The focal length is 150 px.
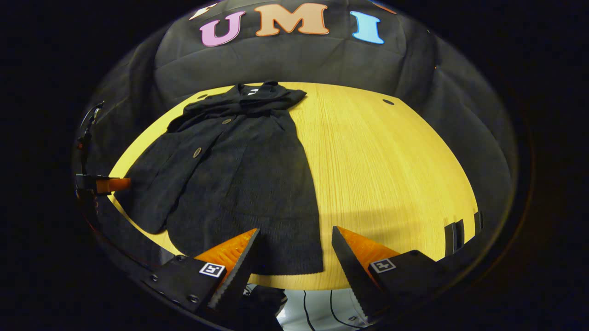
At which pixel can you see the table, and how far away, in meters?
(391, 174), 0.215 meters

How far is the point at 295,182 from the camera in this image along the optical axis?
20.1 cm

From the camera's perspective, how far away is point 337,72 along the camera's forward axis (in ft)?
1.806

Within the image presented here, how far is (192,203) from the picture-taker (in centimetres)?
17.3

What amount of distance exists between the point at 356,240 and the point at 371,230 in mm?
64

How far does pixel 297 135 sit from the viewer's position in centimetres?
26.8

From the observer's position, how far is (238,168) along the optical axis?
214 millimetres

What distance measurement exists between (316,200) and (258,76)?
80.4cm

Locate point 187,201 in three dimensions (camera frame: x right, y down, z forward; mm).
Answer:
(-145, 34, 174)

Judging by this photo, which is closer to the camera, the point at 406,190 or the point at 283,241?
the point at 283,241

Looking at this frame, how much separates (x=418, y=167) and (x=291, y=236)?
286 mm

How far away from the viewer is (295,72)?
1.927ft

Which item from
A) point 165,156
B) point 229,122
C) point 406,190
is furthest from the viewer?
point 229,122

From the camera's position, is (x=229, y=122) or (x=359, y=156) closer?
(x=359, y=156)

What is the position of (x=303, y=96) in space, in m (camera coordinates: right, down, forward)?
(0.038, -0.289, 0.396)

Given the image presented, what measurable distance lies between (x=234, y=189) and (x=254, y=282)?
134 millimetres

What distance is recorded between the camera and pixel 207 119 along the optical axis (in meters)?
0.311

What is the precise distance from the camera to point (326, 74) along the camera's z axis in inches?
22.52
